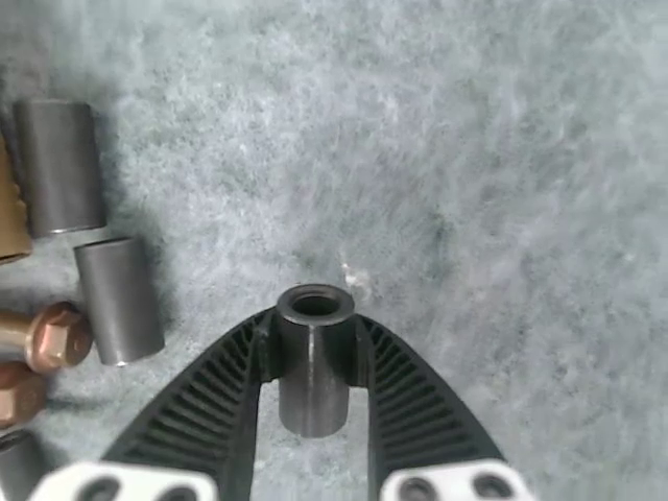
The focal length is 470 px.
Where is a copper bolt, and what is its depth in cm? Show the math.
Location: (54, 339)
Endpoints: (41, 310), (50, 371)
Size in the image = sqrt((50 - 41)**2 + (371 - 310)**2) = 62 px
True size ~ 1.8 cm
Distance = focal length * true size / size in the image = 470 * 1.8 / 62 = 13.6 cm
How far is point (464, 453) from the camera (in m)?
0.081
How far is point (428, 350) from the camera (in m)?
0.138
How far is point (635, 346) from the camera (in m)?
0.133
